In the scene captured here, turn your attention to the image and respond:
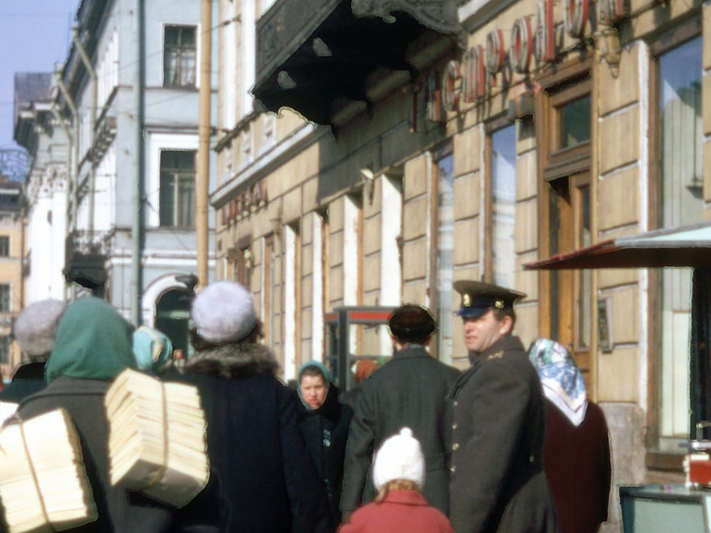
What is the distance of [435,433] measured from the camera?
8.67 meters

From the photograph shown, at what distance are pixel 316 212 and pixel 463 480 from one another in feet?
69.6

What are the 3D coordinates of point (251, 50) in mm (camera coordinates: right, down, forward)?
(-1813, -3769, 35446)

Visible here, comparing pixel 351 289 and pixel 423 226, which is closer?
pixel 423 226

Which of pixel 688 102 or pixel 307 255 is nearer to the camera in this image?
pixel 688 102

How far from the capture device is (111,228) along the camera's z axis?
59788 millimetres

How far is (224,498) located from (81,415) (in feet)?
7.02

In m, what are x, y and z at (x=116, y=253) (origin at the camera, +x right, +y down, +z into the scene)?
(-6.95, -0.38, 59.06)

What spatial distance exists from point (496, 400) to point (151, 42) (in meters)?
54.3

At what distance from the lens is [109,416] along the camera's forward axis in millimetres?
5417

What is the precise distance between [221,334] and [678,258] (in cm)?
276

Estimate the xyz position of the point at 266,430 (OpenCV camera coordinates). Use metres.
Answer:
(-0.34, 0.62, 7.64)

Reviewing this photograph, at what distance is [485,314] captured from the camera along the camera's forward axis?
326 inches

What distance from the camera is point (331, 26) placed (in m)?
22.3

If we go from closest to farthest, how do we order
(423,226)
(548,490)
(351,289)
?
(548,490) < (423,226) < (351,289)

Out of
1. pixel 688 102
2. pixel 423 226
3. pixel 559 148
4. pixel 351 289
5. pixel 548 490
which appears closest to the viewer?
pixel 548 490

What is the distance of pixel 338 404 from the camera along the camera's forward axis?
13.1m

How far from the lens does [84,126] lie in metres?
76.7

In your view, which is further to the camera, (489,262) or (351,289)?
(351,289)

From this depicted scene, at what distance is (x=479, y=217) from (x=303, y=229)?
10.3 metres

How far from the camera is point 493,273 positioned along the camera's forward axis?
19397 mm

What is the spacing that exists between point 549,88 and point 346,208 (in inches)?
354

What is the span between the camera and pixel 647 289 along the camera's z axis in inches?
603
